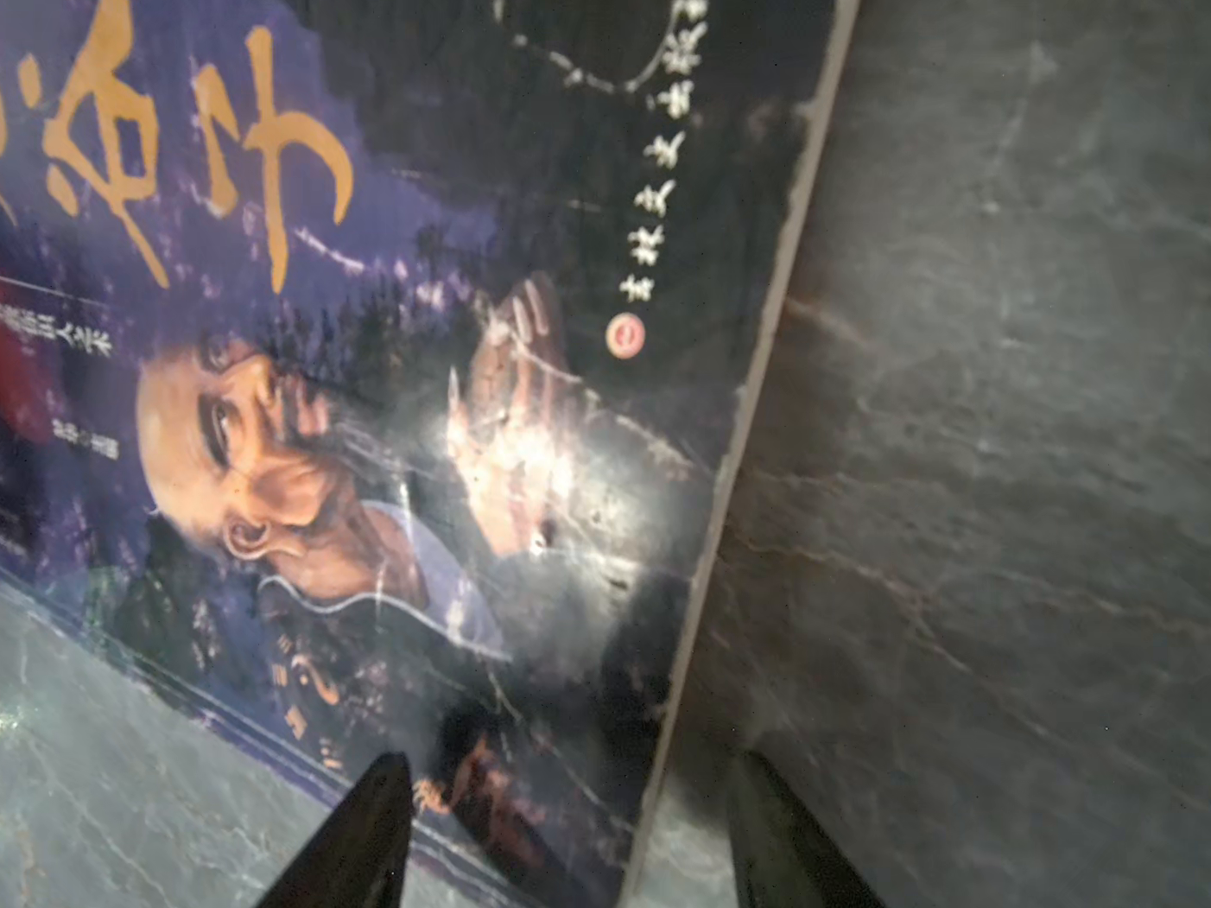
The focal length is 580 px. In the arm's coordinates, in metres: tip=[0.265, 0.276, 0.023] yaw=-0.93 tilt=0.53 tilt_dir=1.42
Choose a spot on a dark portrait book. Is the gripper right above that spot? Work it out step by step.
Dark portrait book: at (313, 256)
Spot straight below the gripper: (566, 777)
Offset right in the image ≈ -0.041 m
Offset up in the image ≈ 0.080 m
Image right, in the arm's axes = (cos(yaw), sin(yaw)) = (cos(-0.93), sin(-0.93)) = (0.598, -0.802)
Image up, in the arm's axes = (-sin(yaw), cos(yaw)) = (0.802, 0.598)
Move = offset right × image right + offset up × image up = -0.041 × (0.598, -0.802) + 0.080 × (0.802, 0.598) = (0.040, 0.081) m
Target = tip + move = (0.265, 0.276) + (0.040, 0.081) = (0.305, 0.357) m
Distance to move = √(0.040² + 0.081²) = 0.090 m
Lined up (within 0.02 m)? 0.090 ≥ 0.02, so no
